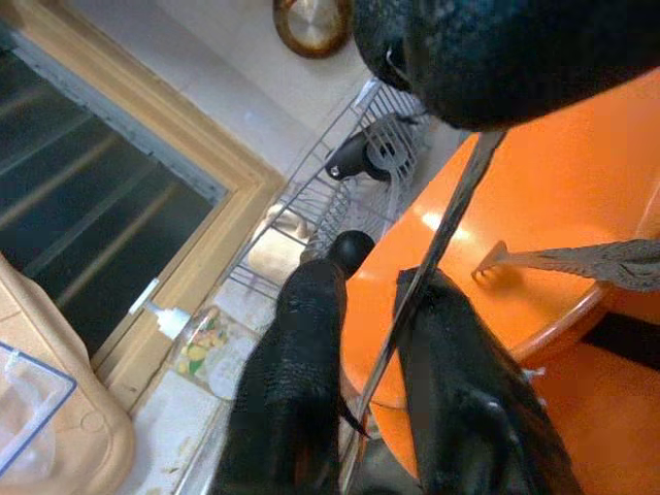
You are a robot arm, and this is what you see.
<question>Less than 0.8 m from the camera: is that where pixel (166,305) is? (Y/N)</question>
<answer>Y</answer>
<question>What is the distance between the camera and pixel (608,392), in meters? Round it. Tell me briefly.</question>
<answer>From where the picture was taken, pixel (608,392) is about 0.15 m away.</answer>
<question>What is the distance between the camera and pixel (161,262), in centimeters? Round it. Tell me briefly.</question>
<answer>The camera is separated from pixel (161,262) by 64 cm.</answer>
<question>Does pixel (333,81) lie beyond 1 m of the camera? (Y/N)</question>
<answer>N</answer>
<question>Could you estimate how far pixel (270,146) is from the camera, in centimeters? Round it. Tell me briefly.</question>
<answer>In this image, the depth of pixel (270,146) is roughly 78 cm.</answer>
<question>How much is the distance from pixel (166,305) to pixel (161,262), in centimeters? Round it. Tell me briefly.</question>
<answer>A straight line from pixel (166,305) to pixel (161,262) would be 12 cm long.</answer>
